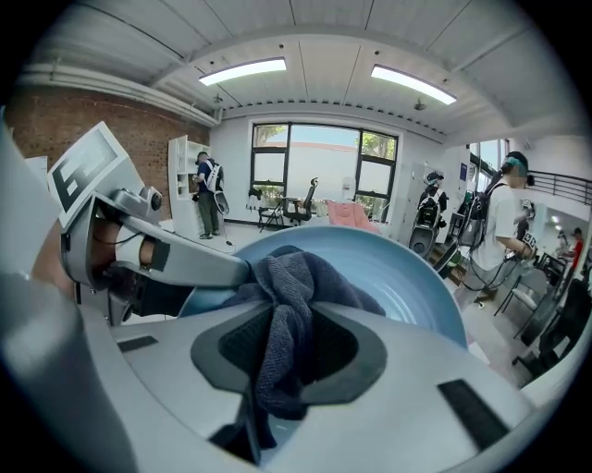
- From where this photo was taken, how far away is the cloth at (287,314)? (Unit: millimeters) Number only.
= 80
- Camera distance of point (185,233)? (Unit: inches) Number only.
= 94.6
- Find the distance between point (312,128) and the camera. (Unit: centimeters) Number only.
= 281.4
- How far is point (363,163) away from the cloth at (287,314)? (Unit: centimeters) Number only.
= 363.4
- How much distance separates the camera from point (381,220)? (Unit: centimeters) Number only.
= 306.7
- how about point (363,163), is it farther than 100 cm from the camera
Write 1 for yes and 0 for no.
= 1
